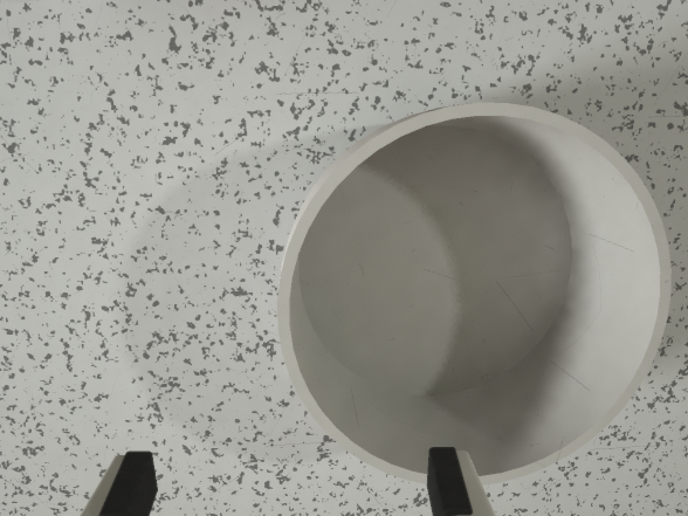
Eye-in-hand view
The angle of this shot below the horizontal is 76 deg.
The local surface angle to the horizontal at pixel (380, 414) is 85 deg.
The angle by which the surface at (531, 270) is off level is 0 deg.
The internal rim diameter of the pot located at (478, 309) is 145 millimetres.
